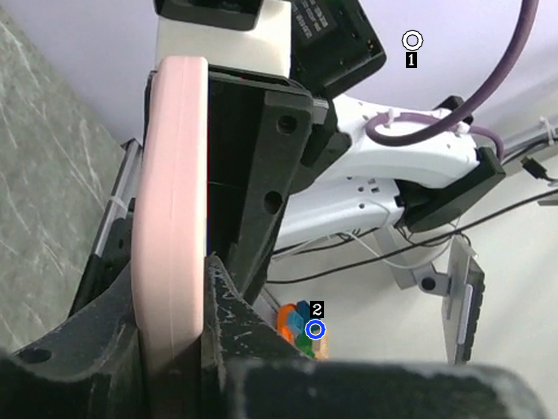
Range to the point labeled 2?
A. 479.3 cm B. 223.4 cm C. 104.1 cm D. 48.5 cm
C.
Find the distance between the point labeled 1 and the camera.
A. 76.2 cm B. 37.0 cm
A.
